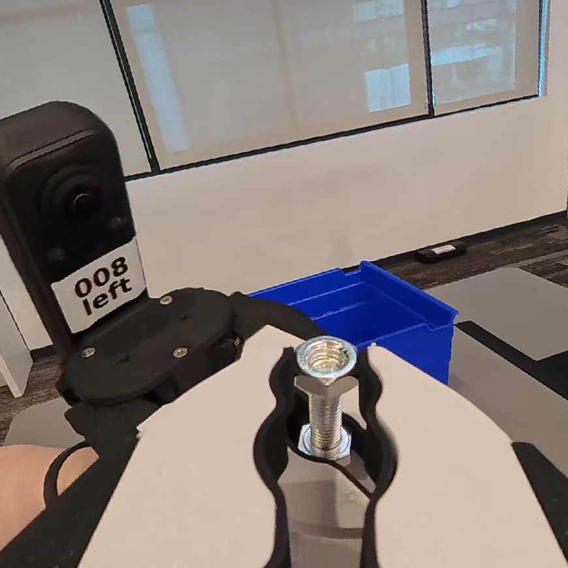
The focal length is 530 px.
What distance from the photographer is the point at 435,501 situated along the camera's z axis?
0.07m

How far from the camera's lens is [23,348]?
2.78 m

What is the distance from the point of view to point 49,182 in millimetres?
185

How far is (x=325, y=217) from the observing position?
310.0 cm

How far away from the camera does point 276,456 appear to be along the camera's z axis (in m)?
0.10

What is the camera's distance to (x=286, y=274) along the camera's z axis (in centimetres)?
312.5

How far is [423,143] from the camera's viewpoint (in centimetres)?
314.8

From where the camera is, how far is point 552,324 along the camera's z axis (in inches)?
24.88

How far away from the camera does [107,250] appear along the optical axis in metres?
0.22

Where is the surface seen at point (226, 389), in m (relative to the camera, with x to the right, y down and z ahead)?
(-0.011, 0.023, 0.106)
